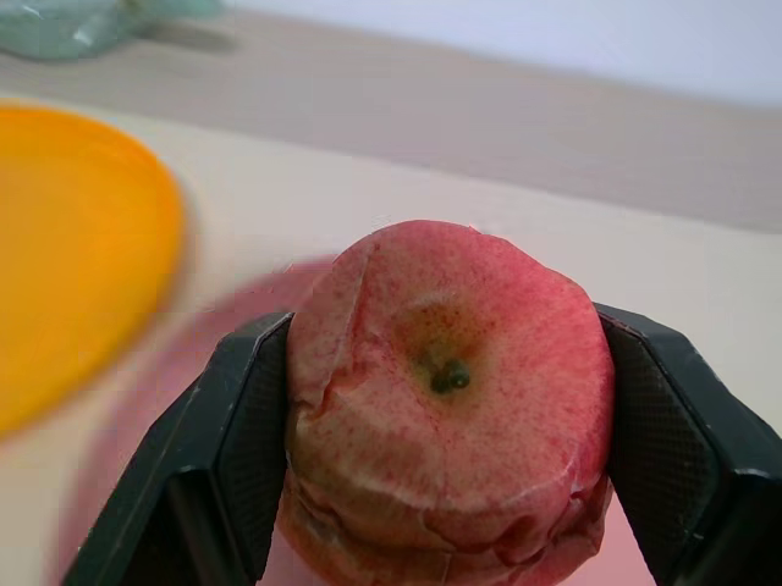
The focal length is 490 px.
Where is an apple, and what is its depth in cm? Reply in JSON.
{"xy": [452, 366], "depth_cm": 7.7}
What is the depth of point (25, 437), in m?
0.150
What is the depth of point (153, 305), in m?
0.193
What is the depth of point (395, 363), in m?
0.076
